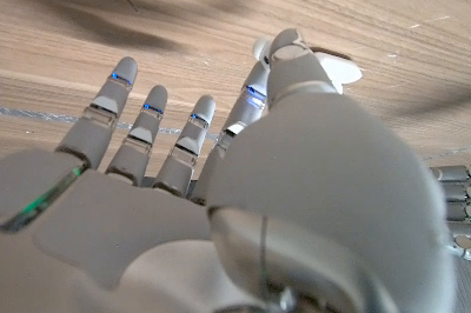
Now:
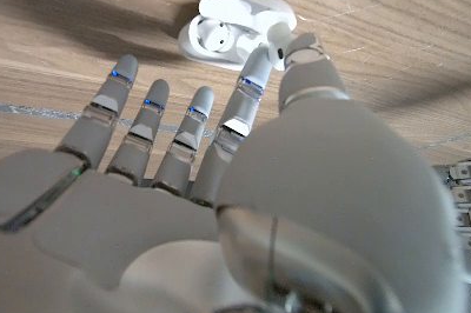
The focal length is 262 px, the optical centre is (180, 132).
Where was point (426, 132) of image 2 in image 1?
[451, 142]
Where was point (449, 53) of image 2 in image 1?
[467, 88]
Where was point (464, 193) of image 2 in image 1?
out of view
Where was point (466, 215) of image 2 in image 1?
out of view
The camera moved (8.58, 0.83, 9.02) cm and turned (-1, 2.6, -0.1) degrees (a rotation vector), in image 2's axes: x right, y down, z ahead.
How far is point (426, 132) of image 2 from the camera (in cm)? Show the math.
Match in image 1: (451, 142)
Lens distortion: small
Without the rotation = (451, 142) rotated by (1, -2.6, 0.1) degrees = (427, 138)
Shift in y = 138 - 132 = 6 px, too small to triangulate
Depth ≈ 36.7 cm
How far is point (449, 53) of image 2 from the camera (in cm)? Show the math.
Match in image 1: (467, 88)
Lens distortion: small, but non-square pixels can throw off triangulation
Depth ≈ 20.5 cm
